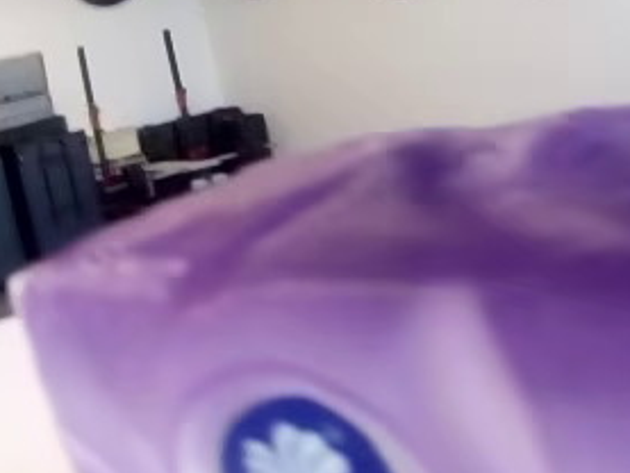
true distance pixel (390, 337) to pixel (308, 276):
1.3 centimetres
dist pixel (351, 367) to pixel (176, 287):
3.1 centimetres
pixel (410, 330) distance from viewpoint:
9.2 centimetres
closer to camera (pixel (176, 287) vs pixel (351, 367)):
pixel (351, 367)
